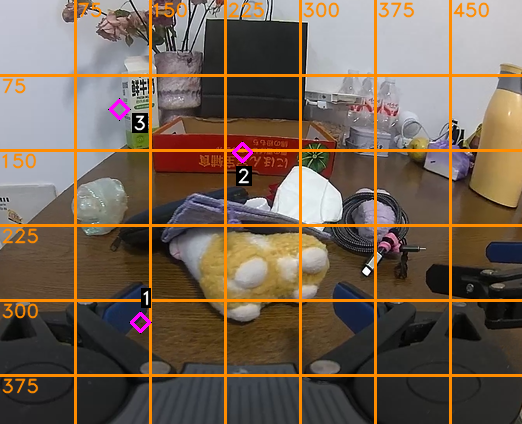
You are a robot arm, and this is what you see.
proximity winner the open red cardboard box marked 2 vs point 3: The open red cardboard box marked 2
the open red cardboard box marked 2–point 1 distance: 353 mm
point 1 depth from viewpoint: 199 mm
